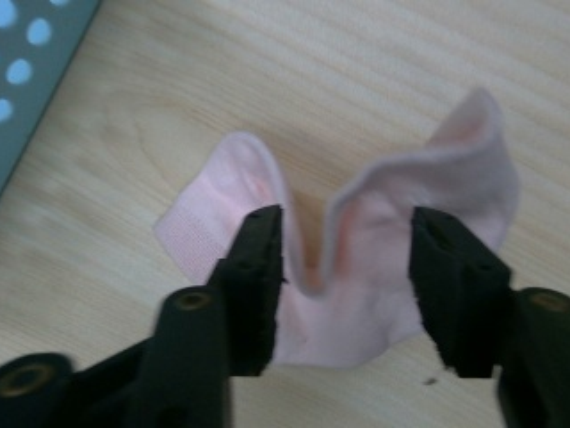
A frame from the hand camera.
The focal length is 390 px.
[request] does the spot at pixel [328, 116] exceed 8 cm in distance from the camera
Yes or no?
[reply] yes
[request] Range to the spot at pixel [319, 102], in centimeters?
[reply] about 15 cm
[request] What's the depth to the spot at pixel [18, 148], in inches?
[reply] about 6 in
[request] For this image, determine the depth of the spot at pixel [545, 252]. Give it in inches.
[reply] about 6 in
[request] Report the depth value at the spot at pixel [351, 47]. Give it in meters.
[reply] about 0.15 m
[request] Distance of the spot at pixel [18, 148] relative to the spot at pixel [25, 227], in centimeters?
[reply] about 3 cm
